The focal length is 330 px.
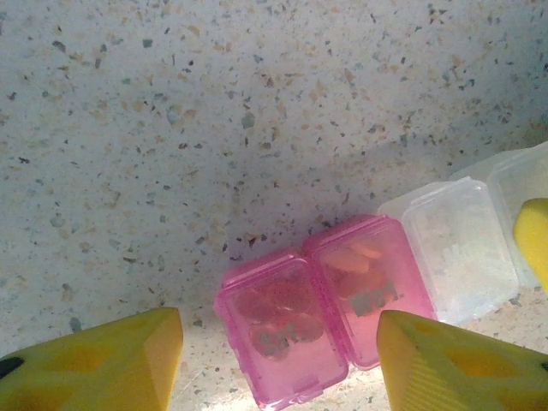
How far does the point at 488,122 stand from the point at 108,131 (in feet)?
0.431

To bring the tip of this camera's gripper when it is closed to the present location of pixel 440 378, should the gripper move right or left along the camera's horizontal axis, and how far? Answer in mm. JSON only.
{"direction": "right", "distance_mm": 29}

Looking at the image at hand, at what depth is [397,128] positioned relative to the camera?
11.6 cm

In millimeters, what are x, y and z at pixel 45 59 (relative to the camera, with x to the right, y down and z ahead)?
(-69, -44, 99)

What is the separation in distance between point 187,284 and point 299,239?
0.040 metres

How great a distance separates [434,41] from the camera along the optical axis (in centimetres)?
11.6

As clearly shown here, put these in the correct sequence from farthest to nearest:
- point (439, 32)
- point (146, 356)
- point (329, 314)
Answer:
point (439, 32) → point (329, 314) → point (146, 356)

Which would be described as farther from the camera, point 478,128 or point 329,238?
point 478,128

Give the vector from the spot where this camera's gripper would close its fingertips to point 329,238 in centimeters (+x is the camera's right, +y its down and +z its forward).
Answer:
(1.4, -2.5, 0.2)

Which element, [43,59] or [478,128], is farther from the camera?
[478,128]

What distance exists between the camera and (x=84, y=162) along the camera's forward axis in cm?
10.3

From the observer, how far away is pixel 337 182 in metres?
0.114

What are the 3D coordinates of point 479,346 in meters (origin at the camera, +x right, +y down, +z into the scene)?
(0.043, 0.030, 0.069)

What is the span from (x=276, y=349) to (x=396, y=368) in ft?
0.103

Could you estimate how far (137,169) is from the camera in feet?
0.344

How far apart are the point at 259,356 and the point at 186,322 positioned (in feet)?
0.103

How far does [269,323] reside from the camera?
0.298 ft

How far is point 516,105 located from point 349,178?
0.070m

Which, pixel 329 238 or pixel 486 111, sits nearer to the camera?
pixel 329 238

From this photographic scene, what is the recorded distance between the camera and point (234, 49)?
107 mm

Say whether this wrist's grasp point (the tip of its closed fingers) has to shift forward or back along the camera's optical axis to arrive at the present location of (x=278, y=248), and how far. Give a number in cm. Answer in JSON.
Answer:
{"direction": "forward", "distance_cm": 1.9}

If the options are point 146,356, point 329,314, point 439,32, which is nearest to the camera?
point 146,356

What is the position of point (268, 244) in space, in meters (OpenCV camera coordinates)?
(-0.002, 0.013, 0.112)

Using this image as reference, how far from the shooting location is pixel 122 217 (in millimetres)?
105

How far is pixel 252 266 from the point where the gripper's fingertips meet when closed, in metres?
0.019

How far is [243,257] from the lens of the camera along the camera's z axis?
0.365 feet

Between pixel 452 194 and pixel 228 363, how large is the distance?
9.0 cm
